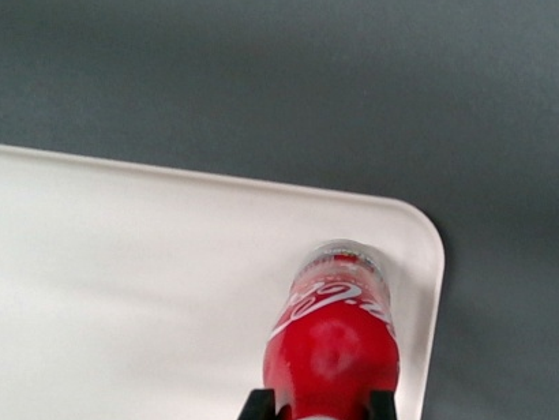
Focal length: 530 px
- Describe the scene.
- A red Coca-Cola container sits in the corner area of a pale, round-cornered tray on a plain dark grey surface. The dark tips of a gripper are visible at the bottom edge, on either side of the red container.
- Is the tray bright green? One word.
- No.
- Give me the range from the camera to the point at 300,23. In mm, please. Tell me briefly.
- 316 mm or so.
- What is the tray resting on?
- The tray is resting on a dark grey surface.
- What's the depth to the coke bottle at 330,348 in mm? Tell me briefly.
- Roughly 152 mm from the viewpoint.
